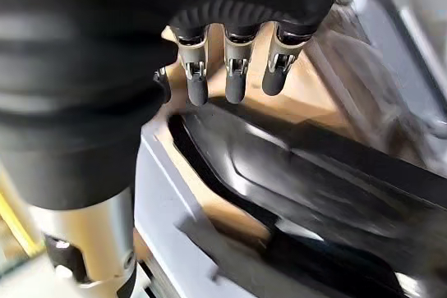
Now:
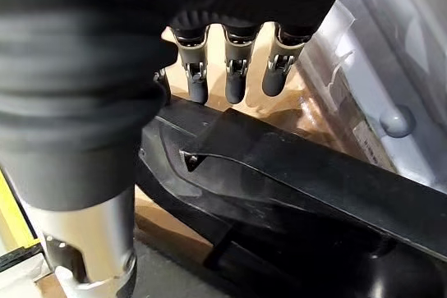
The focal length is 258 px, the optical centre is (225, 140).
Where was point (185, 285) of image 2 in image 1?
[272, 280]
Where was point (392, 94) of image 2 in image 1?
[440, 97]
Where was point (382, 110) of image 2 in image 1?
[430, 111]
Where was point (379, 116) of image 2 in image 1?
[426, 116]
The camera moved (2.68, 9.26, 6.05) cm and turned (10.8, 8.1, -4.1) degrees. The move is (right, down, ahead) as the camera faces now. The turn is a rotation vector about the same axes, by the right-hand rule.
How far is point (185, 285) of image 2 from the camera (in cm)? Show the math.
In image 1: (272, 280)
Lens distortion: small
With the camera's turn undone = (272, 280) rotated by (-10.8, -8.1, 4.1) degrees = (226, 351)
Shift in y = 351 − 285 = 66 px
Pixels from centre = 351 − 140 = 211 px
Depth = (focal length × move down − pixels from centre × move ahead) ÷ shift = (258 × 9.26 − 211 × 6.05) ÷ 66 = (2389.08 − 1276.55) ÷ 66 = 1112.53 ÷ 66 = 16.9 cm
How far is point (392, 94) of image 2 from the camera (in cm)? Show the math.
In image 1: (440, 97)
Lens distortion: small
With the camera's turn undone = (440, 97) rotated by (-10.8, -8.1, 4.1) degrees = (384, 160)
Shift in y = 160 − 94 = 66 px
Pixels from centre = 160 − 140 = 20 px
Depth = (focal length × move down − pixels from centre × move ahead) ÷ shift = (258 × 9.26 − 20 × 6.05) ÷ 66 = (2389.08 − 121) ÷ 66 = 2268.08 ÷ 66 = 34.4 cm
